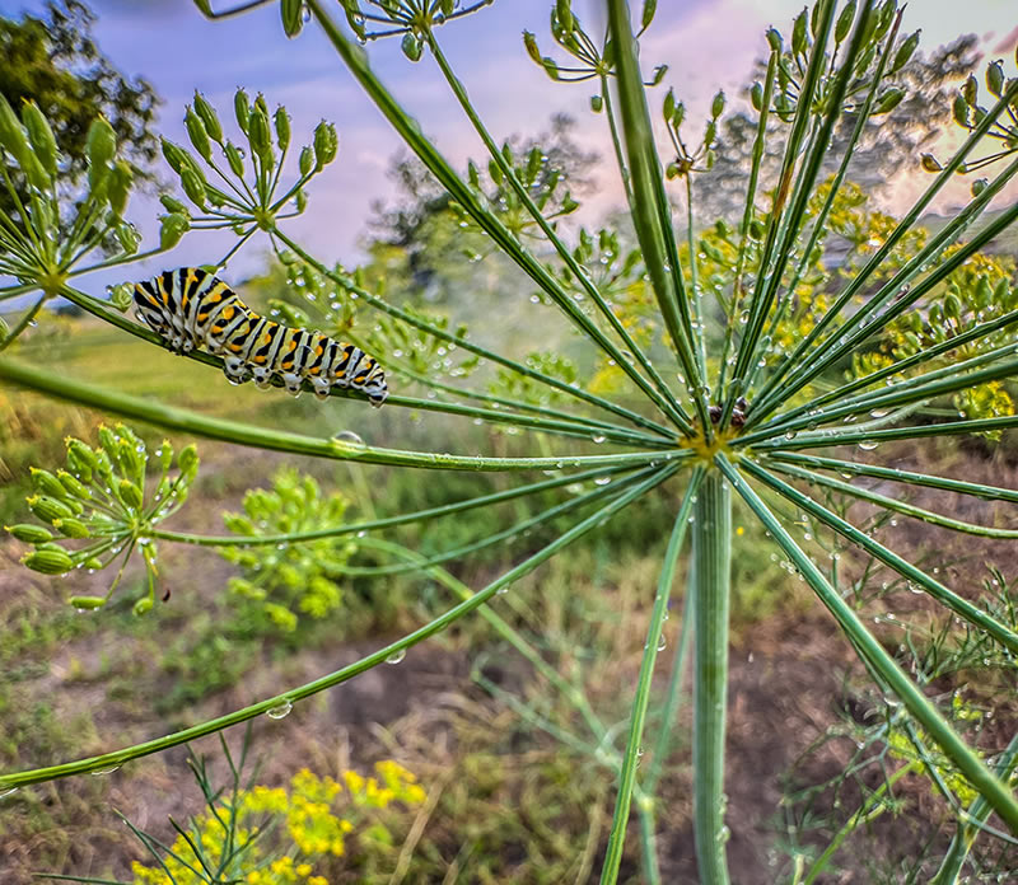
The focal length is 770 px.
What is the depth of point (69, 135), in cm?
11.3
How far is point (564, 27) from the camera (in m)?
0.10
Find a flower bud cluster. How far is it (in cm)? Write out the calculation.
Position in the image: (103, 506)
Edge pixels: (29, 567), (192, 445)
Apparent span = √((192 − 29)² + (567 − 445)²) = 204 px
True span ≈ 2.8 cm
Depth = focal length × true span / apparent span = 770 × 2.8 / 204 = 10.6 cm
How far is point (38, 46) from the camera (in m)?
0.11
